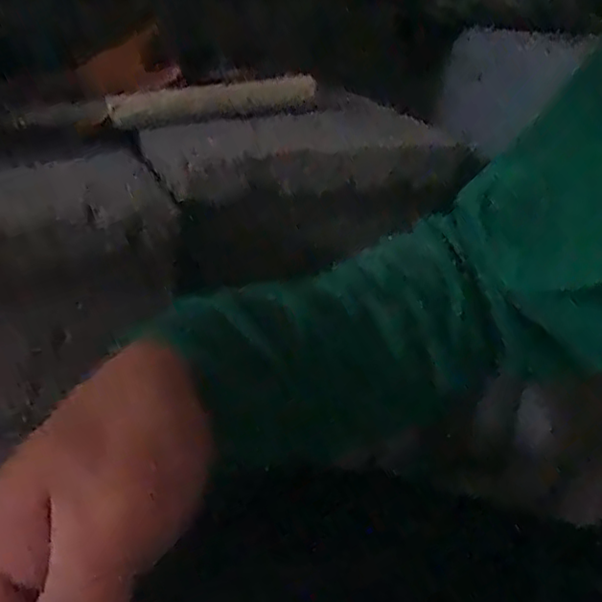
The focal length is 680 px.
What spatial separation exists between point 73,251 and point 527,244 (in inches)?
9.16

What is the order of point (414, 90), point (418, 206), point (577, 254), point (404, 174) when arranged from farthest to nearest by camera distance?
1. point (414, 90)
2. point (418, 206)
3. point (404, 174)
4. point (577, 254)

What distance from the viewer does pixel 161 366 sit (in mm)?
219

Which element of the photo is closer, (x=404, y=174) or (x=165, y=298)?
(x=165, y=298)

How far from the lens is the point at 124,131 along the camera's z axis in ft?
1.43

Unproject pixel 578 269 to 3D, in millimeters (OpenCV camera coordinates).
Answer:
(138, -15, 340)

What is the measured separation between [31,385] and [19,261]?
0.287 feet

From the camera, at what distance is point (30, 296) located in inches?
14.24

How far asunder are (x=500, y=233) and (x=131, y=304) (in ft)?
0.68

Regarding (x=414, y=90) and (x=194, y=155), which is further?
(x=414, y=90)

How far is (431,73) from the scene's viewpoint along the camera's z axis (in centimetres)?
77.0

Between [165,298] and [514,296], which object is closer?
[514,296]

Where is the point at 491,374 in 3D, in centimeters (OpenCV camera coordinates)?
(9.9, 3.8, 35.3)

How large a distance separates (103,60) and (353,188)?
0.21 meters

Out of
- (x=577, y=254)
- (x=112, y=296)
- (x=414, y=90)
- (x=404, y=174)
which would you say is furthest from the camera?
(x=414, y=90)

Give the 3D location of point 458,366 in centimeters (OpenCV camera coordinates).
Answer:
(8.1, 3.4, 34.9)

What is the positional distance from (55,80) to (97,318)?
190 millimetres

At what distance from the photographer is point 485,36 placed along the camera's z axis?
0.62 meters

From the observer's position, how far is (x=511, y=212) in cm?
36.1

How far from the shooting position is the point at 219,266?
40.8 cm

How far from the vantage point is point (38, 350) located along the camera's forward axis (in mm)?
383

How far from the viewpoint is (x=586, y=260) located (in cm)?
33.8
